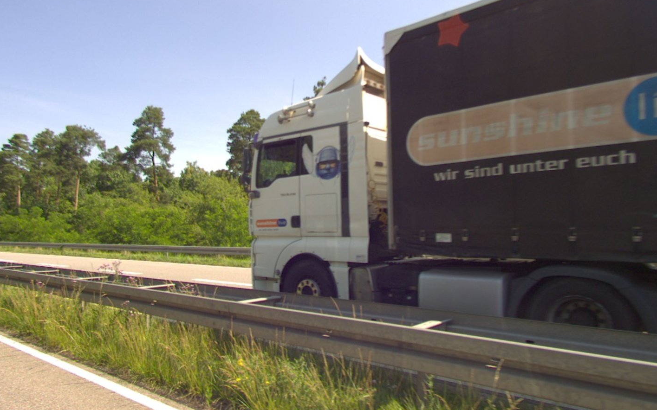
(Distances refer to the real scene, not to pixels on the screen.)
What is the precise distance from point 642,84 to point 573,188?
1052 millimetres

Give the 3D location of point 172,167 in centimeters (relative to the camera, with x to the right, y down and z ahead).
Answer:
(-1949, -448, 5640)

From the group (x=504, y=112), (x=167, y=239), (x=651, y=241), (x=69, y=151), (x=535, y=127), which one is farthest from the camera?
(x=69, y=151)

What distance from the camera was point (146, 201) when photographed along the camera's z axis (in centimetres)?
5048

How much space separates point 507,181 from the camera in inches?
209

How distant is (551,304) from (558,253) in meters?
0.91

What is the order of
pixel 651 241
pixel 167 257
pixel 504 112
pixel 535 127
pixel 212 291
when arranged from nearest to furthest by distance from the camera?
1. pixel 651 241
2. pixel 535 127
3. pixel 504 112
4. pixel 212 291
5. pixel 167 257

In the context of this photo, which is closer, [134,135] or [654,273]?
[654,273]

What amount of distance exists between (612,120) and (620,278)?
4.84 ft

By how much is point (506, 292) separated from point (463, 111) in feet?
6.87

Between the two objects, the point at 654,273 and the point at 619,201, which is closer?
the point at 619,201

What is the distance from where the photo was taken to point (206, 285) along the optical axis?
12.4m

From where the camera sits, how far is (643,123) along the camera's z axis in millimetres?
4520

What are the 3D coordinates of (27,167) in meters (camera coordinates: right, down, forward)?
(-51.09, -6.26, 75.33)

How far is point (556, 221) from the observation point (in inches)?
193

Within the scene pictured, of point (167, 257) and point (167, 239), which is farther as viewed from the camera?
point (167, 239)

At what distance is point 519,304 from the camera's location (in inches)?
208

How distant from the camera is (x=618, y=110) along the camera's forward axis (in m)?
4.66

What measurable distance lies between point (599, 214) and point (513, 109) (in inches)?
58.9

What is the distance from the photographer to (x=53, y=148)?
6902cm

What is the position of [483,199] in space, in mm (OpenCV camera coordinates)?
(1750, -53, 5442)

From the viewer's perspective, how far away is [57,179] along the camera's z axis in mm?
69006

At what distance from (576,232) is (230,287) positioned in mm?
9092
